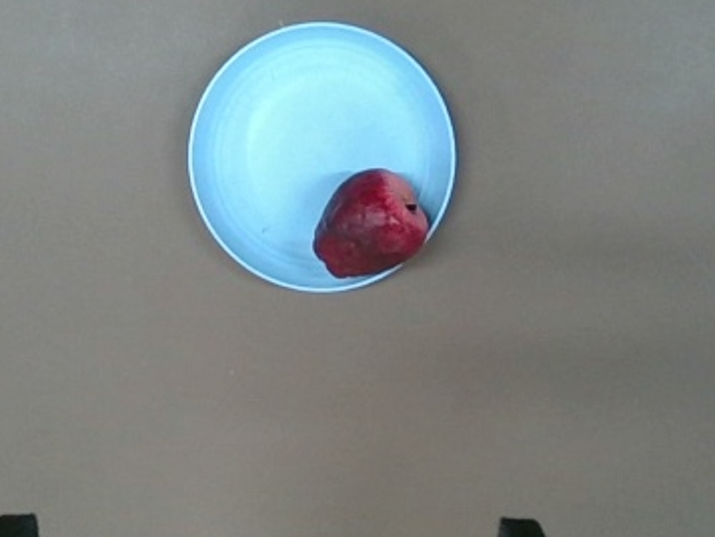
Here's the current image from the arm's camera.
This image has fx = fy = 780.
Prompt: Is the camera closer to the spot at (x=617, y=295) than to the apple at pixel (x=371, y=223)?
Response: No

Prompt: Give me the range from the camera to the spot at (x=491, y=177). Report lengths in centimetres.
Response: 60.7 centimetres

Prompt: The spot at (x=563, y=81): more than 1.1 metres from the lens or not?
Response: No

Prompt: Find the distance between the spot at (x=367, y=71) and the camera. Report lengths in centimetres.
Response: 58.5 centimetres

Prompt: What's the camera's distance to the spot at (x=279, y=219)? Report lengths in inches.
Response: 24.0 inches

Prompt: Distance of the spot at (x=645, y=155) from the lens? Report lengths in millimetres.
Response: 603 millimetres

